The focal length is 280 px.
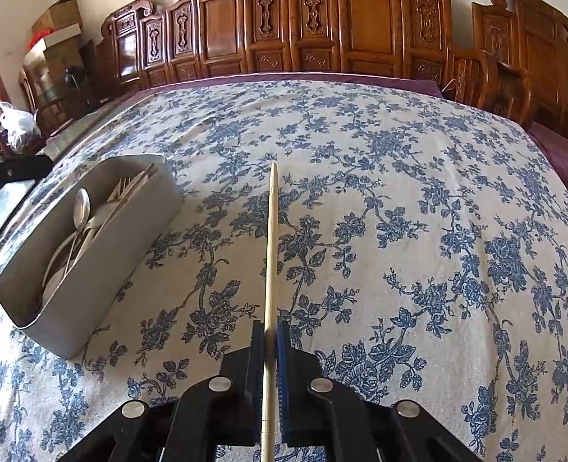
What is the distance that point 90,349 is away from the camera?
0.540 feet

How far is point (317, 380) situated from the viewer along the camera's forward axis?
0.254 ft

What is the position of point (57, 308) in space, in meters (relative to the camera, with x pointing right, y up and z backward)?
(-0.158, -0.049, -0.140)

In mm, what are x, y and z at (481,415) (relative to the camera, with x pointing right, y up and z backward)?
(125, -108, -110)

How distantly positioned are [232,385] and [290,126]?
0.372 meters

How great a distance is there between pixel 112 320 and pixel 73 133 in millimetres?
798

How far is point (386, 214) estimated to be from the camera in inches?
9.42

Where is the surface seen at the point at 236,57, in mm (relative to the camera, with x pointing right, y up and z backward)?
(-215, 863, -1161)

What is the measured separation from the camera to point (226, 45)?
1.143 m

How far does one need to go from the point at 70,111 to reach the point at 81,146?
1.358 meters

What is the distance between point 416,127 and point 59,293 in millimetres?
471

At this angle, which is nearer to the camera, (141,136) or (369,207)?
(369,207)

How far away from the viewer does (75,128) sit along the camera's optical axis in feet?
2.260

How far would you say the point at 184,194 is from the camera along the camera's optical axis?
0.956ft

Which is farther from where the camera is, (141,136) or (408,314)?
(141,136)

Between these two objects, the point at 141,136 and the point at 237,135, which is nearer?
the point at 237,135

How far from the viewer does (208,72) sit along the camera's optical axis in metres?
1.249

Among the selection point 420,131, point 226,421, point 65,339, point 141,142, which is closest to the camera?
point 226,421

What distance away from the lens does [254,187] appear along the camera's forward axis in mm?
284

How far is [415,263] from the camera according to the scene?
0.198 m

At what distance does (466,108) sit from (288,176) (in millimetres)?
467

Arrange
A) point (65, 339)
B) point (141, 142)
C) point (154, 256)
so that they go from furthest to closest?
1. point (141, 142)
2. point (154, 256)
3. point (65, 339)

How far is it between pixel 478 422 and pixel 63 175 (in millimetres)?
680
